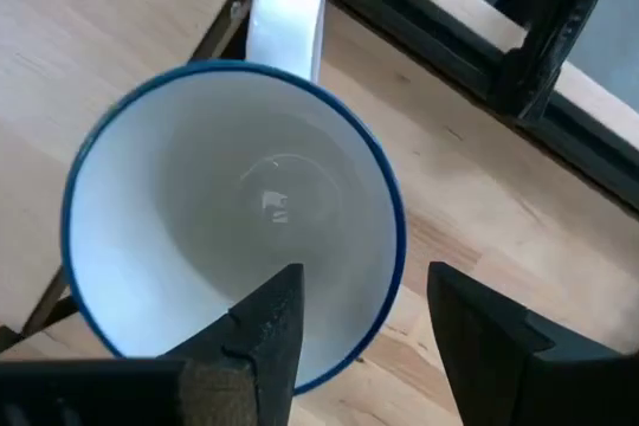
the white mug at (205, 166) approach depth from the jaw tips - 0.010 metres
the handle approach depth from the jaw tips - 0.011 metres
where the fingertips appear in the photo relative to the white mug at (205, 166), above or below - Below
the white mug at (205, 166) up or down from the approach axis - Up
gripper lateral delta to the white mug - Left by 0.046 metres
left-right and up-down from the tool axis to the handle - Left by 0.023 metres; up by 0.063 metres
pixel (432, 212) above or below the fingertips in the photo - Above
